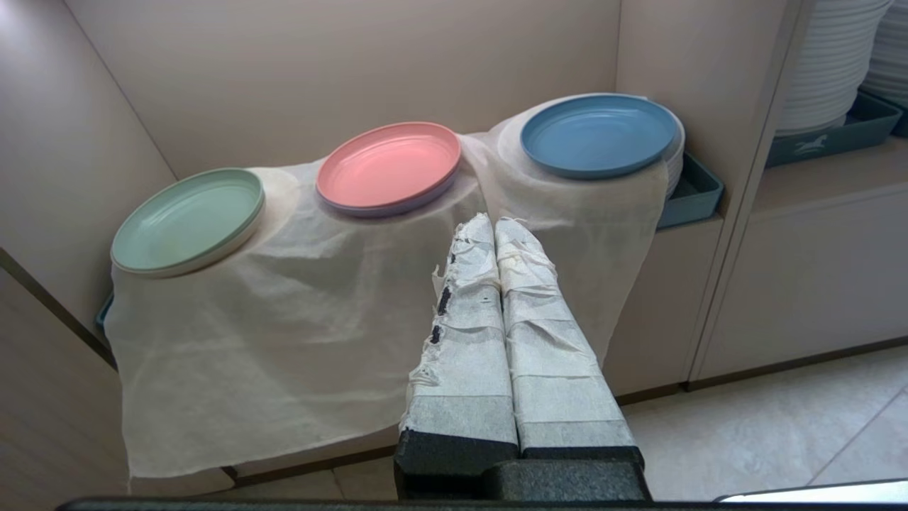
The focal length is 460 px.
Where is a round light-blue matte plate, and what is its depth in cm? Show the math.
Pixel: (597, 135)
Endpoints: (522, 145), (676, 128)
Apparent size = √((676 − 522)² + (145 − 128)²) = 155 px
Actual size ≈ 19.5 cm
Depth = focal length × actual size ÷ apparent size = 460 × 19.5 ÷ 155 = 57.9 cm
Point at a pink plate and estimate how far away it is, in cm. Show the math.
Pixel: (395, 162)
Endpoints: (316, 185), (460, 145)
Apparent size = √((460 − 316)² + (185 − 145)²) = 149 px
Actual size ≈ 19.7 cm
Depth = focal length × actual size ÷ apparent size = 460 × 19.7 ÷ 149 = 60.8 cm
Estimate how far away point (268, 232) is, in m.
0.58
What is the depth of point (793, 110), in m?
0.61
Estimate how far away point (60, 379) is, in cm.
59.5
